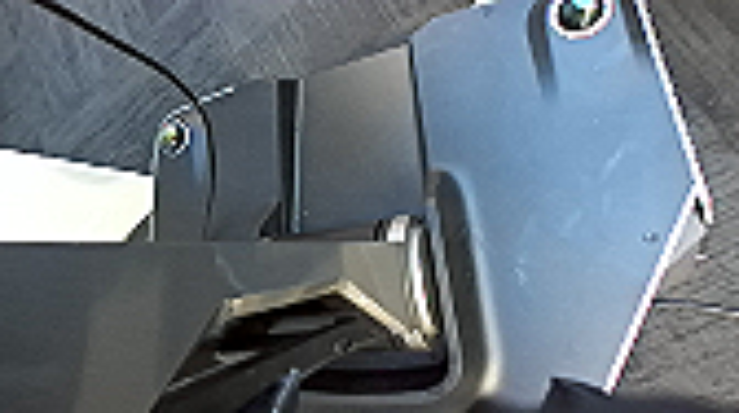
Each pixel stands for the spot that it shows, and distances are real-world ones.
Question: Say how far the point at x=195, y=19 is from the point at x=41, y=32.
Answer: About 59 cm

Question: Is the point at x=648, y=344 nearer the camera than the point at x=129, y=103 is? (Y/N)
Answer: Y

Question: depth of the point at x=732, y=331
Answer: About 57 cm

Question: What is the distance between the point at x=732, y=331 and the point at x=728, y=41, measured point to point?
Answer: About 45 cm

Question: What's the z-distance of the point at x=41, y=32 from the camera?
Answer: About 117 cm

